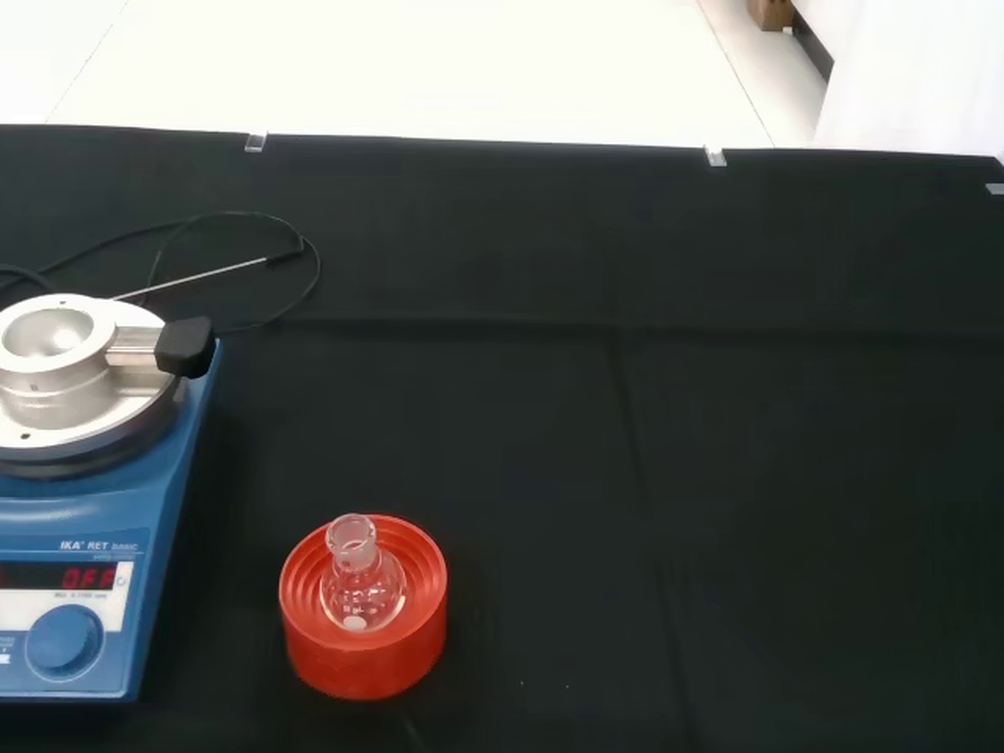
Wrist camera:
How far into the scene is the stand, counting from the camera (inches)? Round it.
21 inches
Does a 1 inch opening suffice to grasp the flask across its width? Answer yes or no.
No
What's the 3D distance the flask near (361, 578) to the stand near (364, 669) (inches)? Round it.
2 inches
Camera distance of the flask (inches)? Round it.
21 inches
